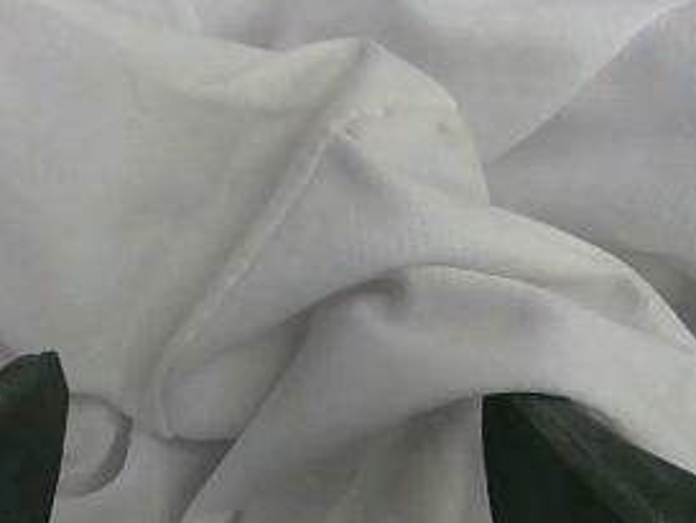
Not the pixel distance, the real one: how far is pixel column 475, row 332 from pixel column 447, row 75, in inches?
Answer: 1.9
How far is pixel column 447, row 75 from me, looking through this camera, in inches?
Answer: 6.6
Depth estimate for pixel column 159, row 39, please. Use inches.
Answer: 6.1
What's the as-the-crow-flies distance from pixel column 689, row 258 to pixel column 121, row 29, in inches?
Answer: 3.7
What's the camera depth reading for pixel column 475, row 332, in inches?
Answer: 5.6
